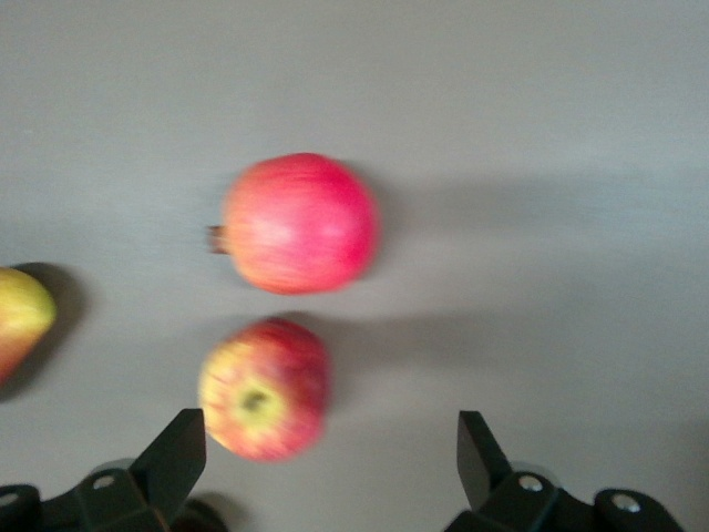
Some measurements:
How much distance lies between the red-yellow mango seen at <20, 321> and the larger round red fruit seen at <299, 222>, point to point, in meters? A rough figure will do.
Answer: 0.17
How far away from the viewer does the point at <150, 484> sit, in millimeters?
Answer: 113
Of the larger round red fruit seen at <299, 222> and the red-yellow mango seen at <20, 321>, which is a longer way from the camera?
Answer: red-yellow mango
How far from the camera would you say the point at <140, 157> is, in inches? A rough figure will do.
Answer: 10
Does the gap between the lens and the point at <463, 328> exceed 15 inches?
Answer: no
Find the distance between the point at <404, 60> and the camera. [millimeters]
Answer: 246
